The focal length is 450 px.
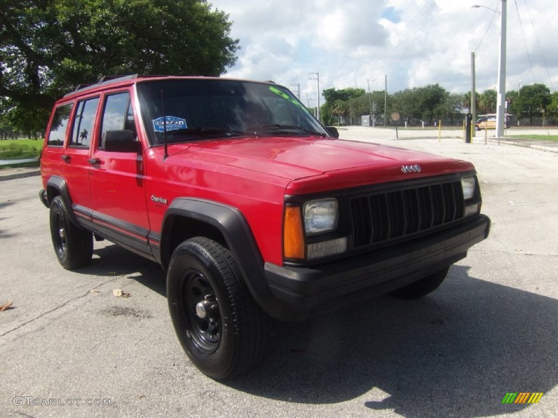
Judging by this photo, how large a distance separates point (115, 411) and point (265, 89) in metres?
2.92

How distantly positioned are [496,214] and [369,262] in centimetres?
557

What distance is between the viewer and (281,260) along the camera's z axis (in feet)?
7.55

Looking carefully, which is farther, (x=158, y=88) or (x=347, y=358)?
(x=158, y=88)

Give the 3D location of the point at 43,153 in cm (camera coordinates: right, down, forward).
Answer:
(-298, -70, 566)

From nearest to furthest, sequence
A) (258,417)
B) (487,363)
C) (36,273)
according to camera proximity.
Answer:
1. (258,417)
2. (487,363)
3. (36,273)

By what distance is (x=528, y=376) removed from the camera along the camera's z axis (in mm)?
2697

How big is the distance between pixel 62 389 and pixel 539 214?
6.98 metres

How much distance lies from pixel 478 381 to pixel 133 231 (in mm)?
2657

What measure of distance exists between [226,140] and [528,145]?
850 inches

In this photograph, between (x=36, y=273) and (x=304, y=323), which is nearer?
(x=304, y=323)

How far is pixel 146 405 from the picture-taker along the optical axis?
2.56 meters

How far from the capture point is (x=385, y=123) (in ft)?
253

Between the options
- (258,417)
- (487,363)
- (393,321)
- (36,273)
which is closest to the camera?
(258,417)

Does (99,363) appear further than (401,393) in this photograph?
Yes

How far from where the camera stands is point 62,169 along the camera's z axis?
4918mm

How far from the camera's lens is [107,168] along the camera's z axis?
153 inches

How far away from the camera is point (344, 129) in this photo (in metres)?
62.5

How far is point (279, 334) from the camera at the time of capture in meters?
3.38

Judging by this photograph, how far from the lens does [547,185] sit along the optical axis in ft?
31.3

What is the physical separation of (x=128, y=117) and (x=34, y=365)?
198 centimetres

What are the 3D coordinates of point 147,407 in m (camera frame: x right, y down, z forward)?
(-0.75, 1.13, 2.54)

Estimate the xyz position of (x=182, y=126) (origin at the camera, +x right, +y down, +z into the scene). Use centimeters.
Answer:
(-75, -64, 346)
